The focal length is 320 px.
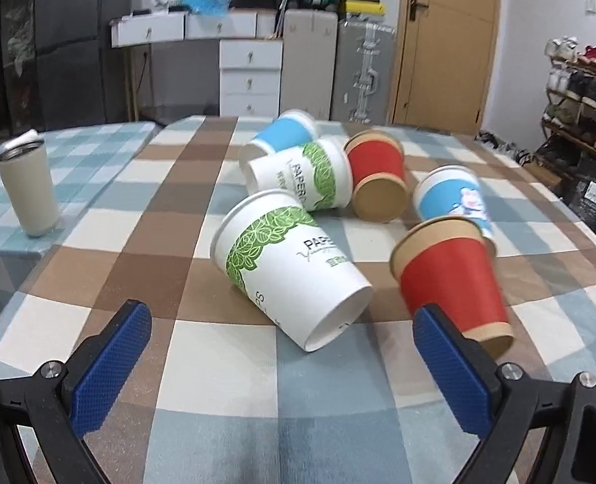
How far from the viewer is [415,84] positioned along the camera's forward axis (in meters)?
3.007

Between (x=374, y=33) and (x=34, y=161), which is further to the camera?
(x=374, y=33)

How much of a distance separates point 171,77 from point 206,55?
43.5 cm

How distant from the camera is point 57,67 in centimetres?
176.4

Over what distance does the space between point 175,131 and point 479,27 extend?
3796mm

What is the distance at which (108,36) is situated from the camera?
1910 mm

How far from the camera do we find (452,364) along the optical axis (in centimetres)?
8.1

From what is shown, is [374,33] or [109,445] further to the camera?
[374,33]

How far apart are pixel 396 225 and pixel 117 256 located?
30.6cm

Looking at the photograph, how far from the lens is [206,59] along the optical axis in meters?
2.741

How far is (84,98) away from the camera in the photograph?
2031mm

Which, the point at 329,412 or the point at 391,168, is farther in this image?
the point at 391,168

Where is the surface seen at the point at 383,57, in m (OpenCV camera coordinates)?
(0.895, -1.859, 2.723)

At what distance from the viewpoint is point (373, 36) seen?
2.599m

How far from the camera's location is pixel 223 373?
0.637 ft

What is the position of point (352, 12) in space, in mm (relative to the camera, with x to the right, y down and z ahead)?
(581, -2297, 2532)

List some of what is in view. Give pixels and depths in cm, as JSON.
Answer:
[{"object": "blue bunny cup", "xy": [454, 199], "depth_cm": 28.3}, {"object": "red cup", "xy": [451, 282], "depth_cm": 19.5}, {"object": "beige metal tumbler", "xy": [29, 187], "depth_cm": 35.6}]

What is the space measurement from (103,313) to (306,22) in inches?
125.81
